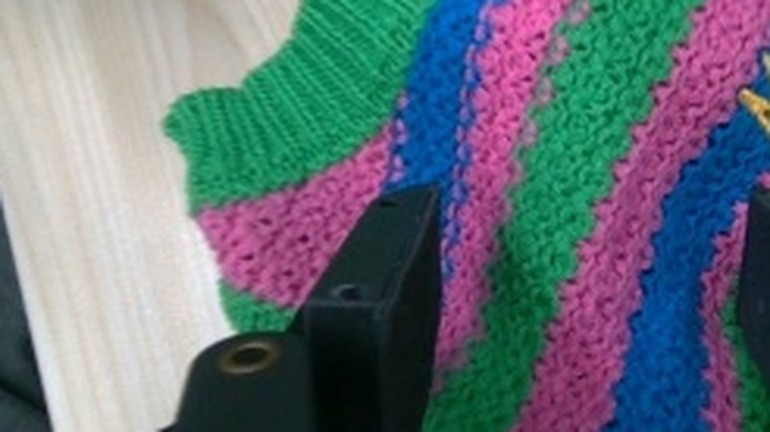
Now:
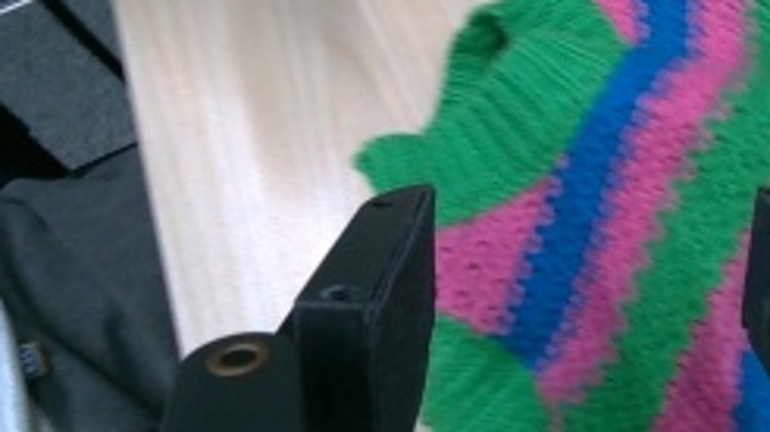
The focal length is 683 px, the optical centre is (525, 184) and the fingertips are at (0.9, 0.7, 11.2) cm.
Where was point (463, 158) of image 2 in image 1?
[288, 109]
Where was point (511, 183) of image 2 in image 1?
[350, 133]
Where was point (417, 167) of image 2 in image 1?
[232, 125]
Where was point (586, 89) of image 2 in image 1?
[417, 6]
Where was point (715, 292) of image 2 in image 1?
[584, 241]
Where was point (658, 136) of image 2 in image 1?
[507, 53]
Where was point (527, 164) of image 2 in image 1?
[364, 108]
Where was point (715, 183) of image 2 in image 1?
[575, 103]
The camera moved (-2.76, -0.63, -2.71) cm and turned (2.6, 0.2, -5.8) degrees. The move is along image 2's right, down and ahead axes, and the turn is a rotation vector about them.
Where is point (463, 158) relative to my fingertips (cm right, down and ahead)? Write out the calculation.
Same point in image 1: (288, 109)
Lens distortion: small
Without the rotation = (288, 109) rotated by (-2.6, -0.2, 5.8) degrees = (294, 117)
Disparity in x = 294 - 463 = -169 px
Pixels from centre = 294 - 525 = -231 px
Depth = (focal length * move right - pixels from centre * move ahead) / disparity = (683 * (-2.76) - (-231) * (-2.71)) / (-169) = (-1885.08 - 626.01) / (-169) = -2511.09 / (-169) = 14.9 cm
Right of the camera = (x - centre x) * depth / focal length = (463 - 525) * 14.9 / 683 = -1.4 cm
Down from the camera = (y - centre y) * depth / focal length = (158 - 184) * 14.9 / 683 = -0.6 cm
Offset = (right, down, depth) - fingertips = (-1.4, -0.6, 14.9) - (0.9, 0.7, 11.2) = (-2.3, -1.3, 3.7) cm
Between the fingers? no
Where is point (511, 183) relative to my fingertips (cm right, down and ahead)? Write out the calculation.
Same point in image 1: (350, 133)
Lens distortion: small
Without the rotation = (350, 133) rotated by (-2.6, -0.2, 5.8) degrees = (352, 147)
Disparity in x = 352 - 511 = -159 px
Pixels from centre = 352 - 525 = -173 px
Depth = (focal length * move right - pixels from centre * move ahead) / disparity = (683 * (-2.76) - (-173) * (-2.71)) / (-159) = (-1885.08 - 468.83) / (-159) = -2353.91 / (-159) = 14.8 cm
Right of the camera = (x - centre x) * depth / focal length = (511 - 525) * 14.8 / 683 = -0.3 cm
Down from the camera = (y - centre y) * depth / focal length = (183 - 184) * 14.8 / 683 = 0.0 cm
Offset = (right, down, depth) - fingertips = (-0.3, 0.0, 14.8) - (0.9, 0.7, 11.2) = (-1.2, -0.7, 3.6) cm
Between the fingers? no
